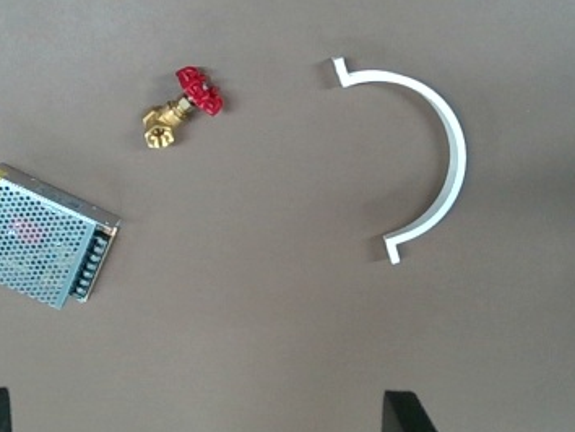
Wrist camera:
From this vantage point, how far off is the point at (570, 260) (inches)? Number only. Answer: 24.9
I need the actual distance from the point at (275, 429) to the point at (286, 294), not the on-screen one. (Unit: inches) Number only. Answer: 6.0
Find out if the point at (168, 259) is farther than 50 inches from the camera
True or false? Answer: False.
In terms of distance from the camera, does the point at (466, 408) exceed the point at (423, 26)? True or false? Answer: True.
